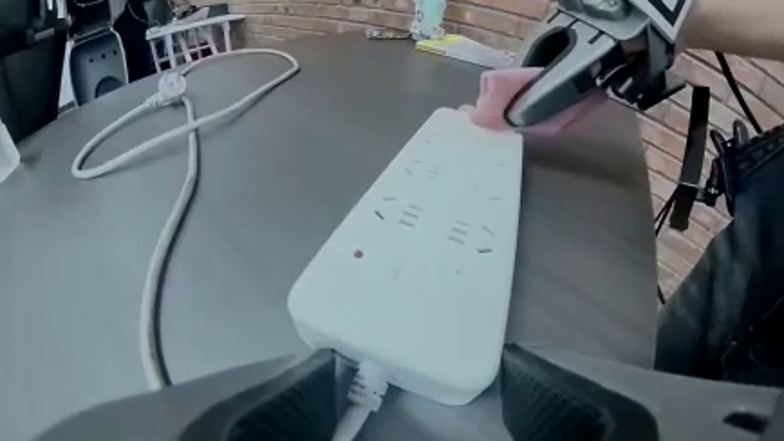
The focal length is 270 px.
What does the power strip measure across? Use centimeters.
8.3 cm.

